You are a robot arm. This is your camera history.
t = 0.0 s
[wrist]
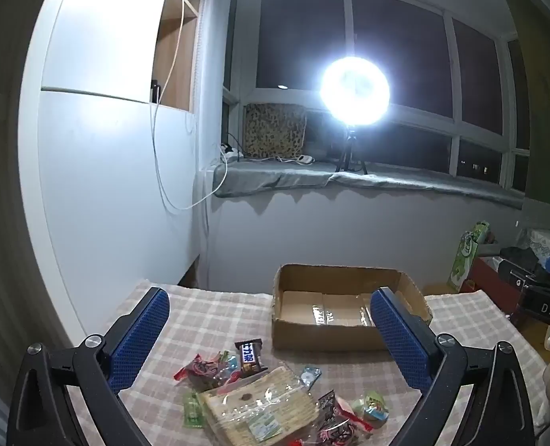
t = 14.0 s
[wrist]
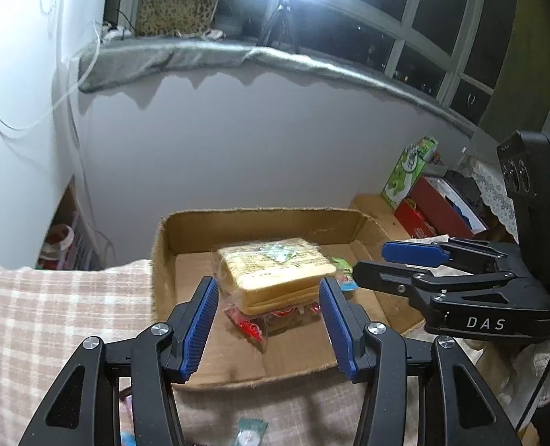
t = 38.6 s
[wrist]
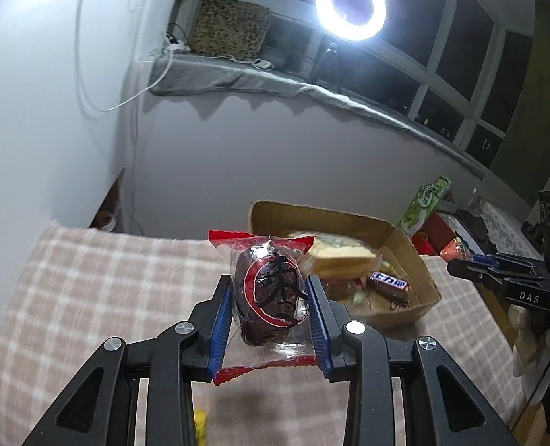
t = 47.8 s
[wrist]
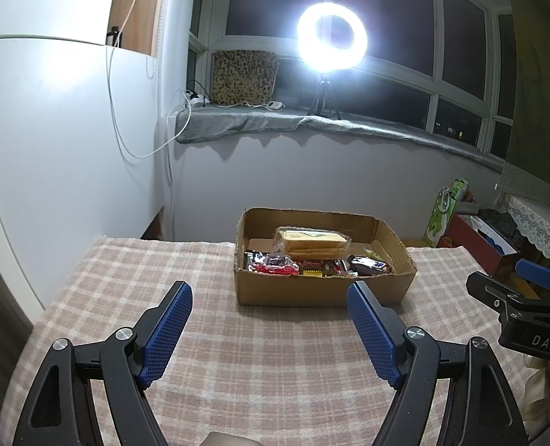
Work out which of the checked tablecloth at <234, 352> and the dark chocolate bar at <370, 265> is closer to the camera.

Going with the checked tablecloth.

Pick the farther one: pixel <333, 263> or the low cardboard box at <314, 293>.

Farther: pixel <333, 263>

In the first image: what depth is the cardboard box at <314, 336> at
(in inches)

About 12.3 in.

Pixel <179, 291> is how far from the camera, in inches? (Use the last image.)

The depth is 3.9 in.

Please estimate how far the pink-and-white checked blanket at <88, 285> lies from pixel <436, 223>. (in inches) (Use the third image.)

Roughly 41.3 in.

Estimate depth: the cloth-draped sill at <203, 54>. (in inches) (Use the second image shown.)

I'd estimate 16.5 in.

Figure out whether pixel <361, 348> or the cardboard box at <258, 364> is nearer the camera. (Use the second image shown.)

Pixel <361, 348> sits closer.

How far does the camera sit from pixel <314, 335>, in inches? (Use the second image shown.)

That's 9.1 in.

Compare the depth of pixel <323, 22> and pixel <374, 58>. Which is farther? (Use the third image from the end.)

Pixel <374, 58> is further away.

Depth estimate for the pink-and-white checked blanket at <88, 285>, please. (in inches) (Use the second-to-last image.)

8.2 in.

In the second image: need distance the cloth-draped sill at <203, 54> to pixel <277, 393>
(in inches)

~23.4 in

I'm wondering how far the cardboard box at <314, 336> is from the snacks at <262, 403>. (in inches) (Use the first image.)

Looks like 5.2 in.

